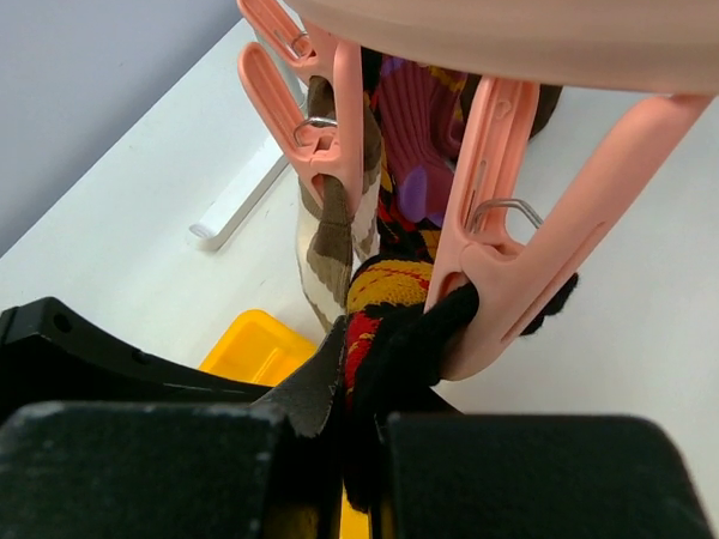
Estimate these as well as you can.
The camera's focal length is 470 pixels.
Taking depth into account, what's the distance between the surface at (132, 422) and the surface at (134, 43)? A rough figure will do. 69 centimetres
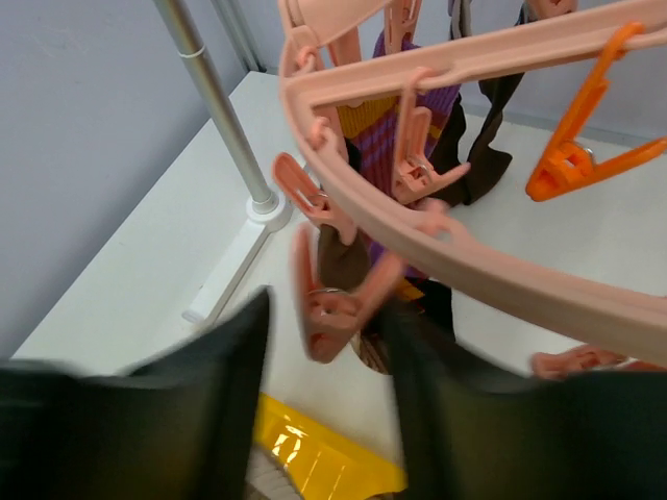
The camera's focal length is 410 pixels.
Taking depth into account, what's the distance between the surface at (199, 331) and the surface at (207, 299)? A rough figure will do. 4 centimetres
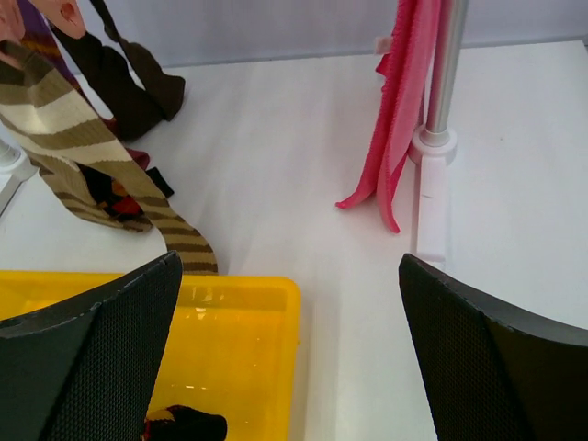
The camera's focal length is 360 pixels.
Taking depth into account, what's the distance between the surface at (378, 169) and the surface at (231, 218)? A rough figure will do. 20 centimetres
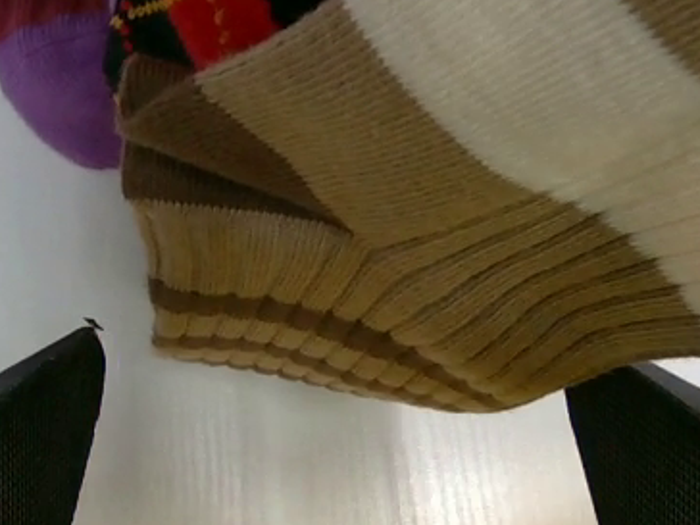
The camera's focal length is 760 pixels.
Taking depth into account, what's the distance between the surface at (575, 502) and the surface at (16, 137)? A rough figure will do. 21 centimetres
